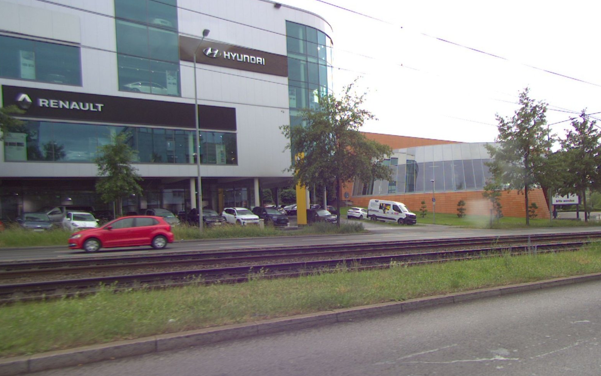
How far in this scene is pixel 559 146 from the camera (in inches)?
1509

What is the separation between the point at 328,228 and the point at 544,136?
27.8 metres

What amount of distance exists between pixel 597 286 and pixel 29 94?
34389 mm

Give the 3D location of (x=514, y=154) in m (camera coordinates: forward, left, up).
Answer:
(38.21, -22.31, 3.34)

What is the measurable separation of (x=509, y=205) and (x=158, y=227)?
53.7m

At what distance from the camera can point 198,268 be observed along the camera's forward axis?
30.0ft

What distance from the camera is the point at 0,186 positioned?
42849 millimetres

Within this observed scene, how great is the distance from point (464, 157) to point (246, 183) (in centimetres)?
3358

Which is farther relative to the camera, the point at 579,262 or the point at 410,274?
the point at 579,262

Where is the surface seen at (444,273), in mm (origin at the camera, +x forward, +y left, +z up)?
(7372, -2893, -1645)

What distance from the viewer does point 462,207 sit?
54876 mm

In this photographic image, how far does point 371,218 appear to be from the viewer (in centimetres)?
4147

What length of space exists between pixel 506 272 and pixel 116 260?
10227 mm

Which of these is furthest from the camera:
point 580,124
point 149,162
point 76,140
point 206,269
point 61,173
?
point 580,124

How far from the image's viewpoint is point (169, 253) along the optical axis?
12053mm

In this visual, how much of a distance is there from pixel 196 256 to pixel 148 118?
2476 cm

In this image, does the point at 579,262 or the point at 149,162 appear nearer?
the point at 579,262

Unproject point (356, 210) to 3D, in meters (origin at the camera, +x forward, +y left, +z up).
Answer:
(44.39, -6.70, -2.57)

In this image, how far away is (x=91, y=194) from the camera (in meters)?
38.7

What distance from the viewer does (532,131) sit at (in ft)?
124

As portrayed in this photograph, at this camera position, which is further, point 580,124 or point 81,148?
point 580,124

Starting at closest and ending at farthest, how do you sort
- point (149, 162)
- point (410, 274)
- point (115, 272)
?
point (410, 274) < point (115, 272) < point (149, 162)

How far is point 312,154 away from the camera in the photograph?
27370 millimetres
